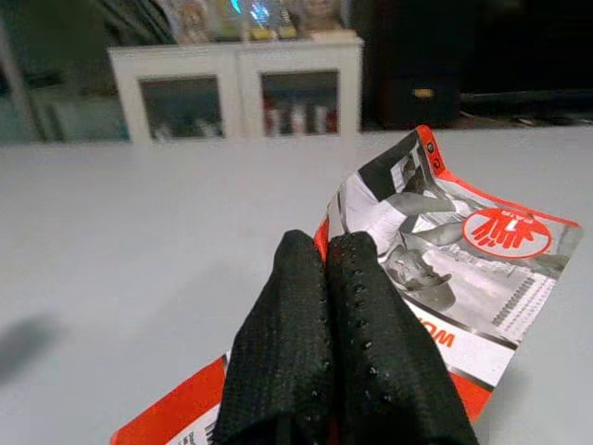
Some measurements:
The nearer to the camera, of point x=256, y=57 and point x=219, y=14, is point x=256, y=57.
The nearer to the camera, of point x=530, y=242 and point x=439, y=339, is point x=439, y=339.
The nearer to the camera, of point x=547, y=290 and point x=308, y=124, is point x=547, y=290.
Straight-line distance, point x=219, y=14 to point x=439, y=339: 135 cm.
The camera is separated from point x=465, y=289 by 13 cm.
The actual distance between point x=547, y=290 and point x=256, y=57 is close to 103 cm.
